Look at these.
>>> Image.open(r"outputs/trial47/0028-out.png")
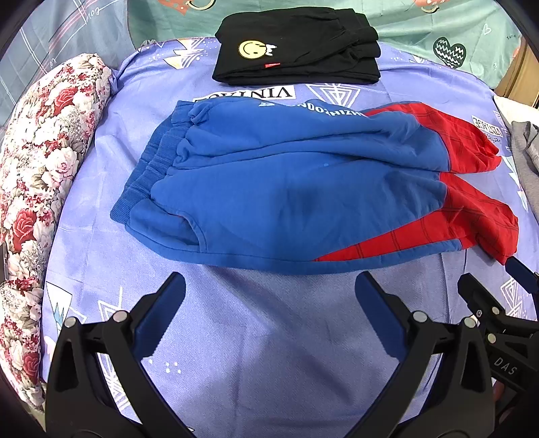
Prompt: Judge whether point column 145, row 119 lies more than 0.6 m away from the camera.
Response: nope

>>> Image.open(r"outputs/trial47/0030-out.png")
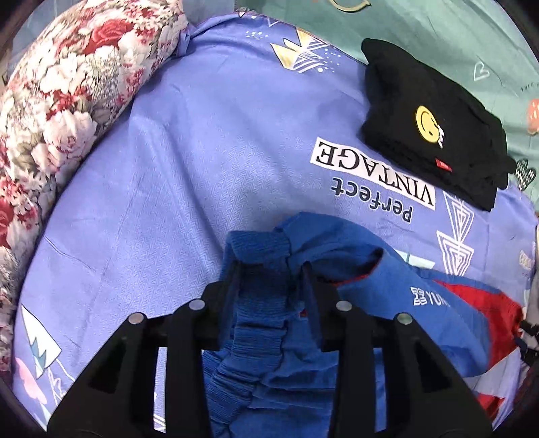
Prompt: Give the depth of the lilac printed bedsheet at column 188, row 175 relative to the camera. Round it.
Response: It's 0.19 m away.

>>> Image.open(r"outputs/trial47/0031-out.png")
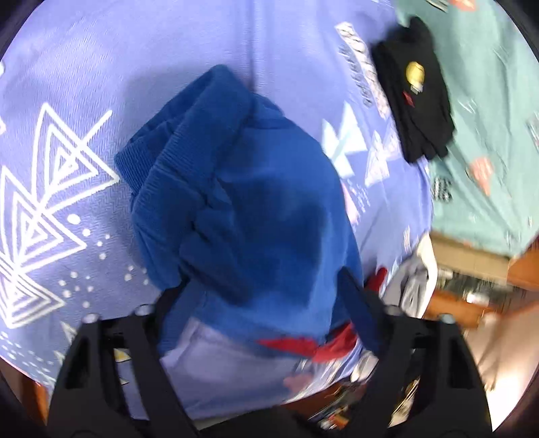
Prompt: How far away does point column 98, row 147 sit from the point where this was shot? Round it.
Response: About 0.10 m from the camera.

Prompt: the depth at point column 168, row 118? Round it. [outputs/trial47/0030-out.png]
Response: 0.21 m, roughly.

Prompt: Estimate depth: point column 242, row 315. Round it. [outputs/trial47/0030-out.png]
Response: That's 0.13 m.

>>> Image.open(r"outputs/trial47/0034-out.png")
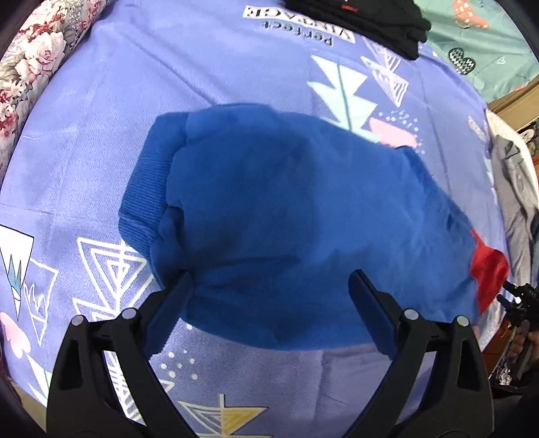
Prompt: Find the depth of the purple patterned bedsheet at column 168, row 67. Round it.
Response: Estimated at 0.15 m.

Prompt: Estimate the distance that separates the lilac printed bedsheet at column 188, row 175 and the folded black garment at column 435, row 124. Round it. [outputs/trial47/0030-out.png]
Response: It's about 0.27 m.

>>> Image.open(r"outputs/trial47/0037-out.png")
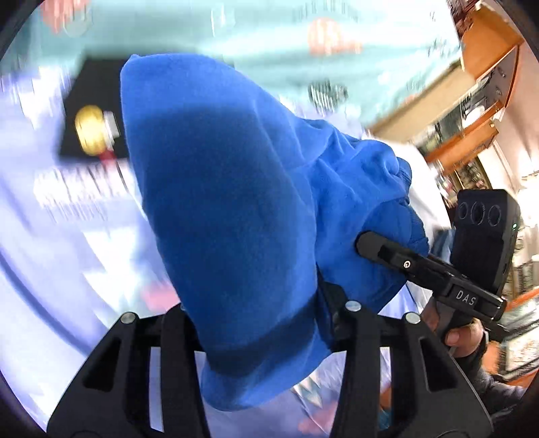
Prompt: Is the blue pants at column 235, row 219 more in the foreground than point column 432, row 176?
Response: yep

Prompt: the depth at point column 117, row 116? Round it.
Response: Looks like 0.19 m.

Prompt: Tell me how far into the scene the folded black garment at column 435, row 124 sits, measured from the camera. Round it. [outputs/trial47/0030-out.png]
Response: Estimated at 0.16 m.

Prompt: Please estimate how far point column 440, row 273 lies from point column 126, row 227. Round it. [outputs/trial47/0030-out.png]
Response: 0.34 m

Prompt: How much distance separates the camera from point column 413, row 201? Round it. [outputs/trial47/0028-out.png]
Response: The camera is 0.21 m from point column 413, row 201.

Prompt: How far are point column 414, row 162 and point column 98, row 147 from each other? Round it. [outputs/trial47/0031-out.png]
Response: roughly 0.51 m

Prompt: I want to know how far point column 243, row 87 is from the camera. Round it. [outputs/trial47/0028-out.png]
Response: About 0.30 m from the camera.

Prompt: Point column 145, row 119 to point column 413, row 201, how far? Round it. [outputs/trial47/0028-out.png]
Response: Estimated: 0.45 m.

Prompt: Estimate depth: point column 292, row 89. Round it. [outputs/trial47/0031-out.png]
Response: Roughly 0.18 m.

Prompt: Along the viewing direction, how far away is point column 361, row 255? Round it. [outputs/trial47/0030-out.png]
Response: Estimated at 0.14 m.

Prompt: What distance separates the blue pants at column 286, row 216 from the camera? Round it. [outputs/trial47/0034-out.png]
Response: Roughly 0.14 m.

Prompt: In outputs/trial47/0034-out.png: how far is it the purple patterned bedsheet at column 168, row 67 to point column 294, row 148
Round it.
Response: Approximately 0.16 m.

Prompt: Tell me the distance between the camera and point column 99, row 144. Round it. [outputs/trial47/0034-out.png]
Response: 0.13 m, roughly.

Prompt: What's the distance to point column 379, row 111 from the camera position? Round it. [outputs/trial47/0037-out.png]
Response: It's about 0.69 m away.

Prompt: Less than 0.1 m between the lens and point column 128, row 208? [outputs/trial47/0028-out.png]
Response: nope

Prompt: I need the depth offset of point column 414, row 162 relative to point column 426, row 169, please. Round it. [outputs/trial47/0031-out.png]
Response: Looks like -0.14 m.

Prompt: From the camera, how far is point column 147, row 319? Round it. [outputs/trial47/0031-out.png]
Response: Point column 147, row 319 sits about 0.06 m away.

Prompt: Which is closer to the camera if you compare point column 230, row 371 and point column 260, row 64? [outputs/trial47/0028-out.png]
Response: I'd say point column 230, row 371.

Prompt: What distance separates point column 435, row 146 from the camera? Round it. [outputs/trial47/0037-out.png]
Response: Maybe 1.50 m.

